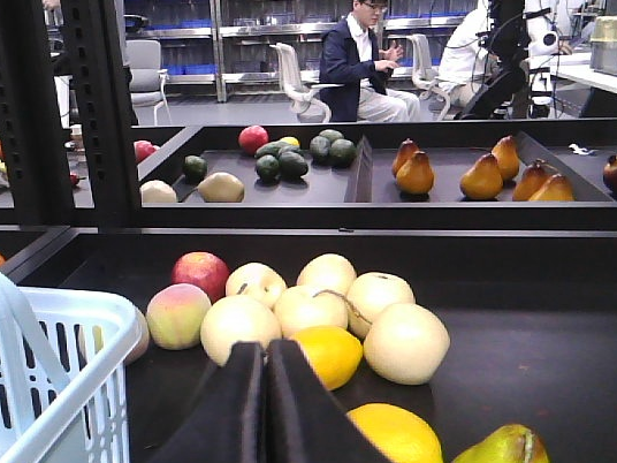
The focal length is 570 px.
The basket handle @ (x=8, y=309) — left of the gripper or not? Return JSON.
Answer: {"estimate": true}
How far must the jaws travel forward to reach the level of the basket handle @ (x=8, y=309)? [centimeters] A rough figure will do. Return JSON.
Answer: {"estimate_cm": 16}
